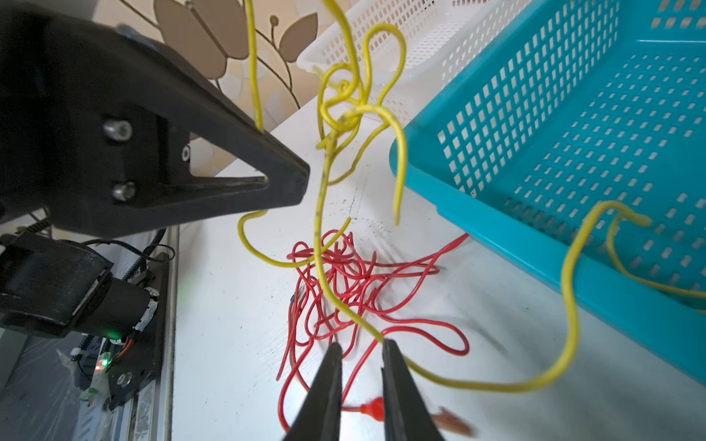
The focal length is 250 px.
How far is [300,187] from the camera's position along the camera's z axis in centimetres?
10.5

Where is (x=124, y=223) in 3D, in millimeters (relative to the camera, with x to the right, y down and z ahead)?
(-90, 3, 94)

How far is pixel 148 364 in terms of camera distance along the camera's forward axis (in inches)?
11.25

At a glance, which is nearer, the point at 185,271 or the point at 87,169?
the point at 87,169

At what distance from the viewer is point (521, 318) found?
0.18 m

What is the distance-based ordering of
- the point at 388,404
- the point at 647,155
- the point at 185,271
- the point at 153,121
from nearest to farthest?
the point at 388,404 → the point at 153,121 → the point at 647,155 → the point at 185,271

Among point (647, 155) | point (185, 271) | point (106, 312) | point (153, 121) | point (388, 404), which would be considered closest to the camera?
point (388, 404)

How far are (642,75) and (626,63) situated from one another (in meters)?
0.02

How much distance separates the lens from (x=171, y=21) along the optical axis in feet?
1.41

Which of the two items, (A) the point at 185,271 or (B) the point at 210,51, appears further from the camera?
(B) the point at 210,51

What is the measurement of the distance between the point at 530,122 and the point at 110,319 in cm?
50.6

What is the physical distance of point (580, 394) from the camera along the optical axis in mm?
148

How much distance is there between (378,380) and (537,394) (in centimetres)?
10.6

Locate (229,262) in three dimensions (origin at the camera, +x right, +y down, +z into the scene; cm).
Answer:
(-18.6, 6.4, 34.7)

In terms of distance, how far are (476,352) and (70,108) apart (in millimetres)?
235

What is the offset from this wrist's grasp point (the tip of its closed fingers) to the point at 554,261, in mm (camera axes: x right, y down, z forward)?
(77, -33, 4)

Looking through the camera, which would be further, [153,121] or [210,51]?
[210,51]

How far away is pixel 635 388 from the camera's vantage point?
0.14 m

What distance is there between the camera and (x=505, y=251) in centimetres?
10.9

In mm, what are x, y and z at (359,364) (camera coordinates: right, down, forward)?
(-2, 117, 204)

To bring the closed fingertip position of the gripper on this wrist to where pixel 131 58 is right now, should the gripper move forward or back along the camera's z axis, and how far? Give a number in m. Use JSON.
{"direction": "back", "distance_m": 0.018}

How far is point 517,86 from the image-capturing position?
0.21 meters

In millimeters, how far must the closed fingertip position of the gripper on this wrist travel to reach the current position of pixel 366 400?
128

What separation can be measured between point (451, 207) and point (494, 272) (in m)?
0.11

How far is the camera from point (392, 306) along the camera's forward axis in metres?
0.22

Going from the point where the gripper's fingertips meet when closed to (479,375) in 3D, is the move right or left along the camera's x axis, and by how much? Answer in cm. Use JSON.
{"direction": "right", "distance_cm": 8.2}
